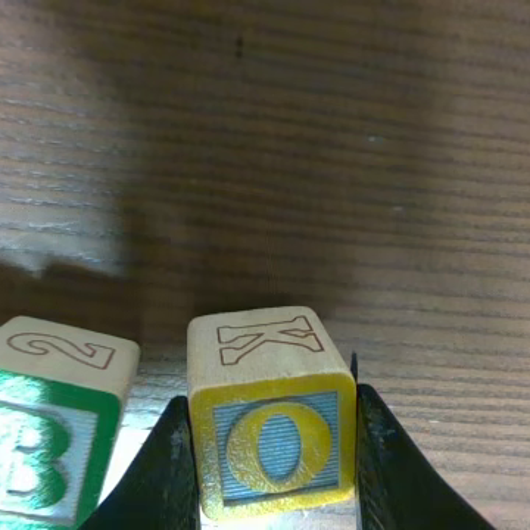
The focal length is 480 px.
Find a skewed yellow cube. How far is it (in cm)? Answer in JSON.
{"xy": [273, 389], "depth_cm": 8.5}
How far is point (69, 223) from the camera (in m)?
0.11
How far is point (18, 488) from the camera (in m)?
0.09
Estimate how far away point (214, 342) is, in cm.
10.0
